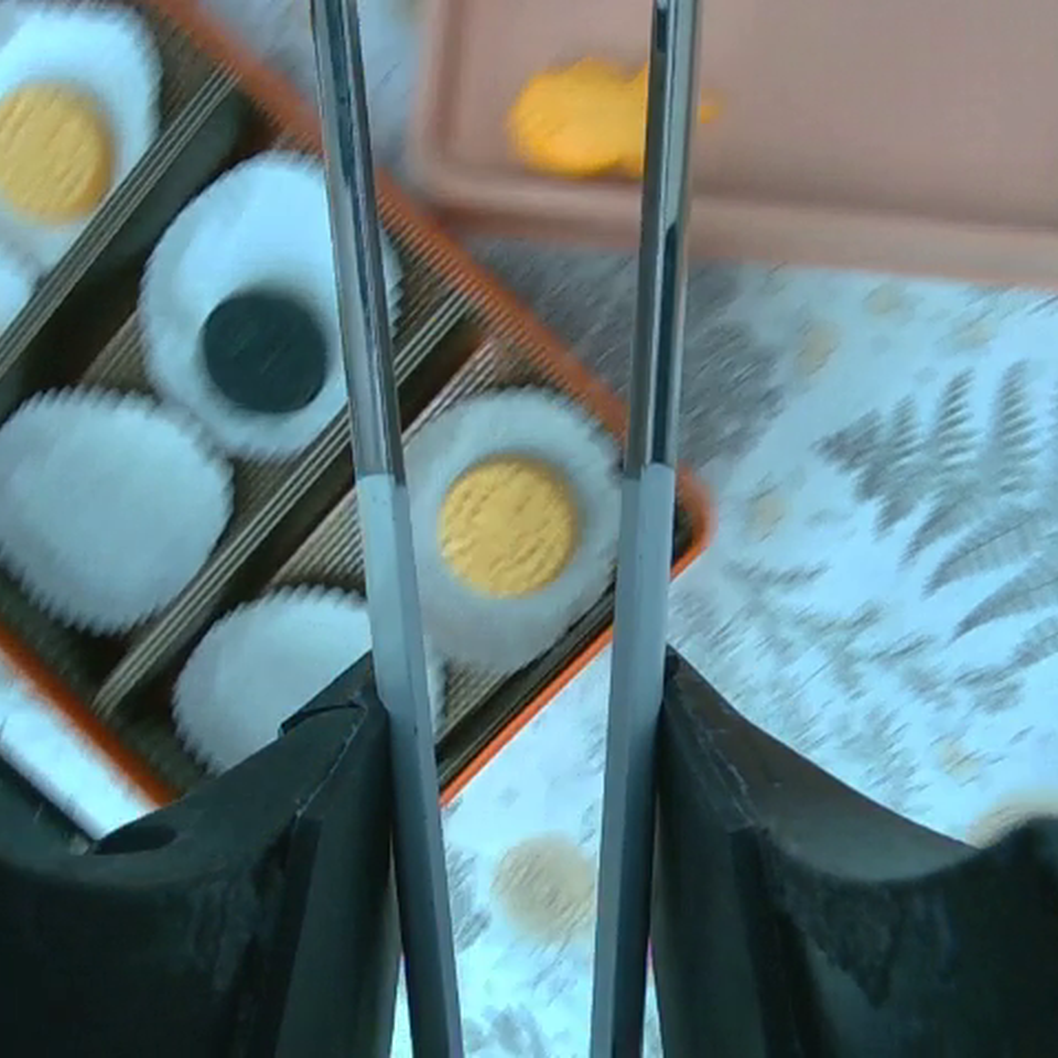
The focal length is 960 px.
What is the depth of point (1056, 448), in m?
0.32
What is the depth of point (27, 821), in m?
0.39
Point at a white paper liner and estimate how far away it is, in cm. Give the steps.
Position in the image: (247, 236)
Edges: (225, 172), (255, 460)
Apparent span = √((255 - 225)² + (460 - 172)²) = 290 px
Physical span ≈ 10.0 cm
Depth = focal length · physical span / apparent span = 960 · 10.0 / 290 = 33.1 cm
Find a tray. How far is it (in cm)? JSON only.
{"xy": [891, 153], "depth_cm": 29.9}
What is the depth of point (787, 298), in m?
0.33
